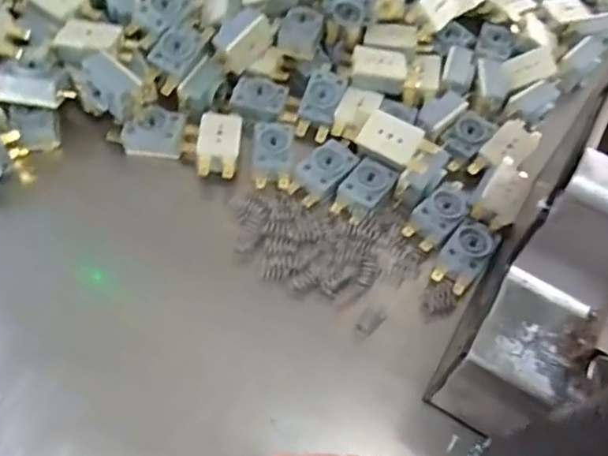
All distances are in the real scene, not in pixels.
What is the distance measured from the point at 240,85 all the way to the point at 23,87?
0.140 meters

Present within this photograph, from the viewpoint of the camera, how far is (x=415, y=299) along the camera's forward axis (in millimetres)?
369

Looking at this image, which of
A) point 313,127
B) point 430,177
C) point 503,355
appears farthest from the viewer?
point 313,127

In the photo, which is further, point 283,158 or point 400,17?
point 400,17

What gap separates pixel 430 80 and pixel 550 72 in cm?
9.0

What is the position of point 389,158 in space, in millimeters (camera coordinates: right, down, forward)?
(56, -45, 387)

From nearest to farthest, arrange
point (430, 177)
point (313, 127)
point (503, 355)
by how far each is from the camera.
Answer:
point (503, 355)
point (430, 177)
point (313, 127)

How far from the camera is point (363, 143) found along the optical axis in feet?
1.274

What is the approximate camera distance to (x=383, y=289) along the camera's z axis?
0.371m

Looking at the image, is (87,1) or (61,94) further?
(87,1)

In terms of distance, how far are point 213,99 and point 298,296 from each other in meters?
0.162

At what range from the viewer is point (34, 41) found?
1.385 ft

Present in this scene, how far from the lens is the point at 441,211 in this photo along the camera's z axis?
37.6 centimetres

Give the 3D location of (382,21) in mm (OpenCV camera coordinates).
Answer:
(58, -153, 439)

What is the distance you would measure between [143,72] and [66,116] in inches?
2.43

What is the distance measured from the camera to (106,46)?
41.6 centimetres

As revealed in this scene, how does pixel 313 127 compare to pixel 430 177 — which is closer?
pixel 430 177

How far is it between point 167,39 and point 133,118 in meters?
0.063

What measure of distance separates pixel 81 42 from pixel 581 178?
0.332 metres

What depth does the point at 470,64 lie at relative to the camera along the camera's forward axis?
443 mm

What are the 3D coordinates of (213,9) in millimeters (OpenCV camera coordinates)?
(-65, -157, 432)

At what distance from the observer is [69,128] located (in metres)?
0.418

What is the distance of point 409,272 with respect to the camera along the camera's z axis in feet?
1.229
